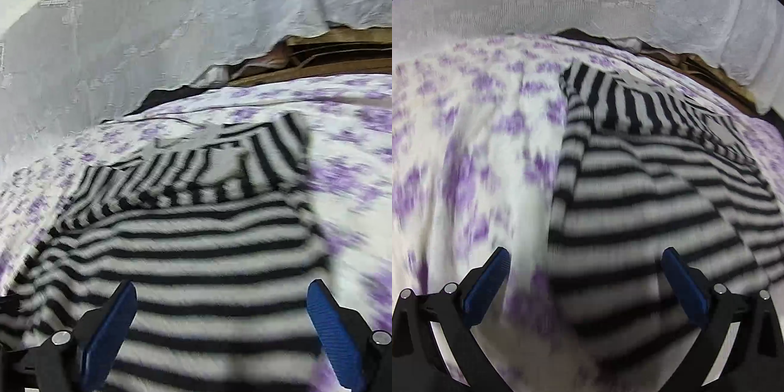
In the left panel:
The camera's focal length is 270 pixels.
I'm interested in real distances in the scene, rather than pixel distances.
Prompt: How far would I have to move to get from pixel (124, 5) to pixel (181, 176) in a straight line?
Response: 66.8cm.

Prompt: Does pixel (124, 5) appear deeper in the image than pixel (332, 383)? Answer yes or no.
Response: Yes.

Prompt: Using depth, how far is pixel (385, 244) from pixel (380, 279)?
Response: 3.4cm.

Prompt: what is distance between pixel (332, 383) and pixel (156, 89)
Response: 85.6cm.

